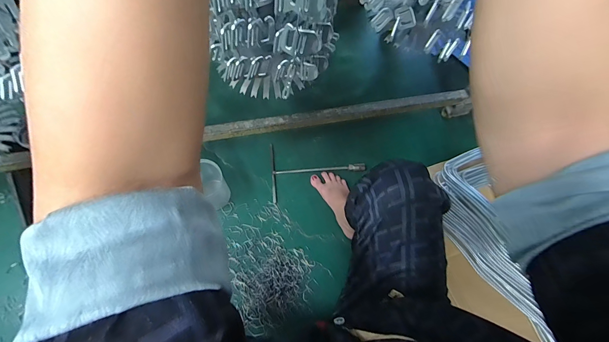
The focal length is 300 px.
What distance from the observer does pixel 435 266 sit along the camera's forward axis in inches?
17.59

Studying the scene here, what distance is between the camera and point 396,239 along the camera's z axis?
0.436m

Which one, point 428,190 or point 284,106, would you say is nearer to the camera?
point 428,190

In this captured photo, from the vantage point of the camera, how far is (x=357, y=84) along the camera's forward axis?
1093 millimetres

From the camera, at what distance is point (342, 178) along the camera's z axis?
2.959 feet

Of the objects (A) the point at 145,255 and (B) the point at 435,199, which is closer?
(A) the point at 145,255

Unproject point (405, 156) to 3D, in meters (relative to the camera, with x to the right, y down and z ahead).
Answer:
(0.328, -0.048, 0.955)

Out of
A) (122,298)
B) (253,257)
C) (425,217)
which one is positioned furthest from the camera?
(253,257)

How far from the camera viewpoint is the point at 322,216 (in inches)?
33.69

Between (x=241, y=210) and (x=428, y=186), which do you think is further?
(x=241, y=210)

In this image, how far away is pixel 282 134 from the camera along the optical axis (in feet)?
3.156

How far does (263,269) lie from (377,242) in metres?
0.416

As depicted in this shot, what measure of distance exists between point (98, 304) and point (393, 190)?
0.387m

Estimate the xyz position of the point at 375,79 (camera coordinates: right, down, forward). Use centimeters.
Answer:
(25.9, -33.1, 107.1)

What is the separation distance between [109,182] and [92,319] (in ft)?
0.186

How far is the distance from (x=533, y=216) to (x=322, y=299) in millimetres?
660

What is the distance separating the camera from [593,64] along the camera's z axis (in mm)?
172

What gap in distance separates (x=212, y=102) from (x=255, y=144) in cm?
20.7

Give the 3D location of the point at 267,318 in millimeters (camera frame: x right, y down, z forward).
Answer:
(-92, 369, 736)

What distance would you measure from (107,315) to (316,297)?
0.720 meters

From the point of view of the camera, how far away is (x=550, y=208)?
7.04 inches

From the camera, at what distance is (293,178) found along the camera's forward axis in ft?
2.946

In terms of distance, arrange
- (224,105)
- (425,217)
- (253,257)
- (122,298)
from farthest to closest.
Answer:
1. (224,105)
2. (253,257)
3. (425,217)
4. (122,298)
